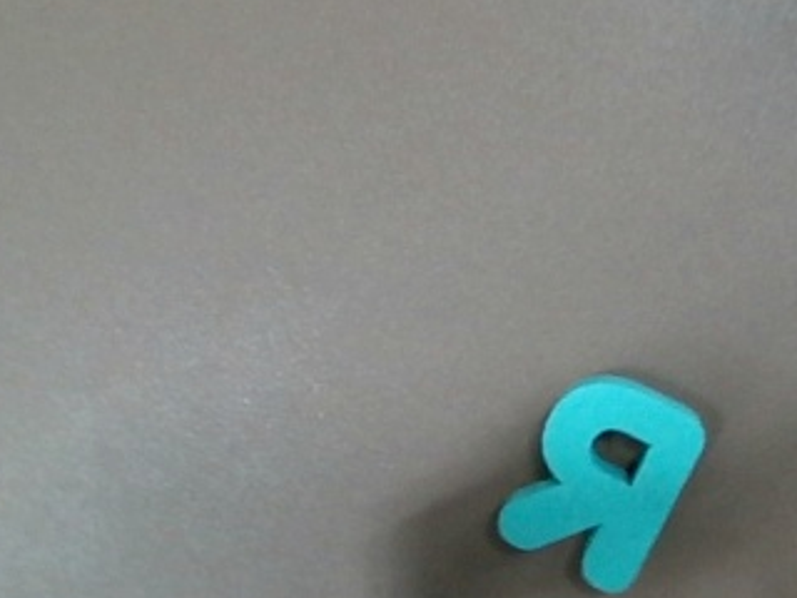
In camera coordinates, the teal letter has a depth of 16.4 centimetres.
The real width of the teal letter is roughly 2.5 centimetres.
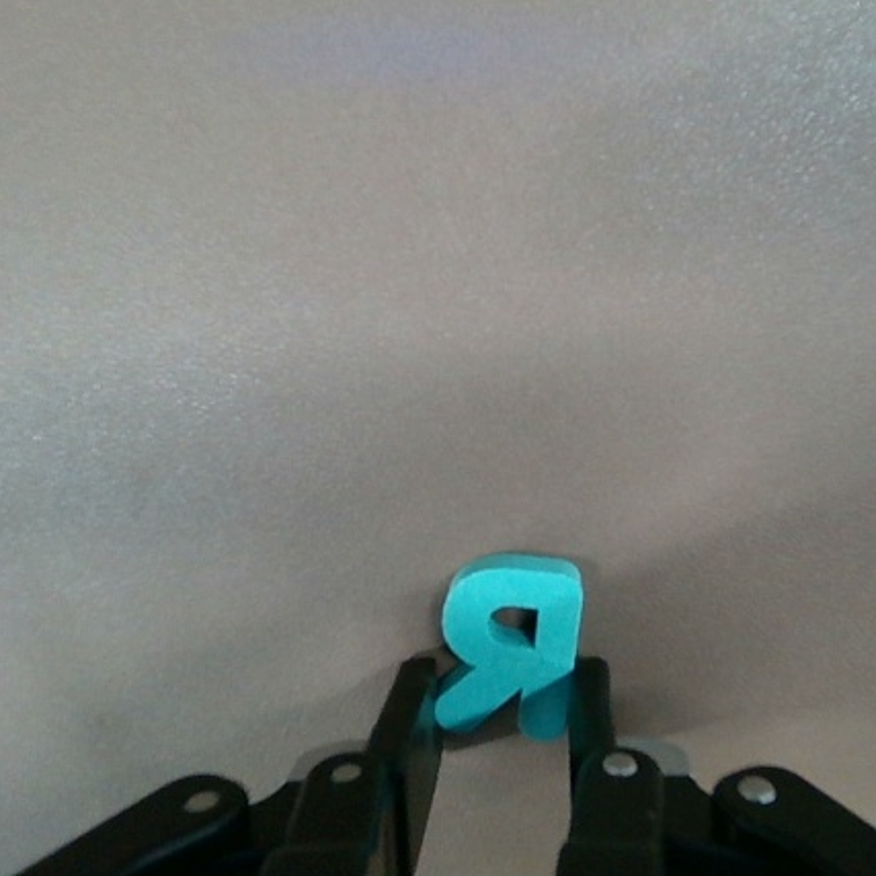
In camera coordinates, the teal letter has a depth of 14.1 centimetres.
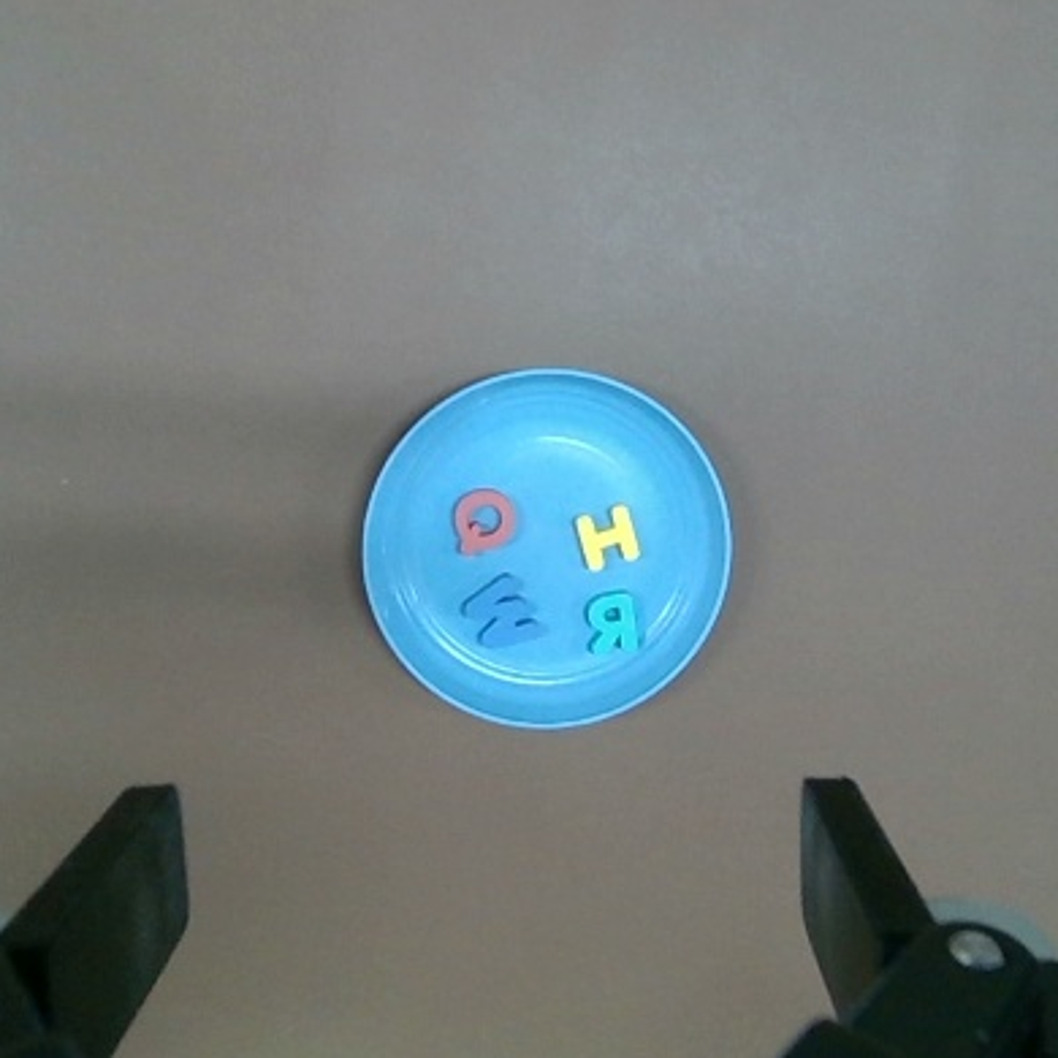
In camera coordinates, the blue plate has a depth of 56.9 centimetres.
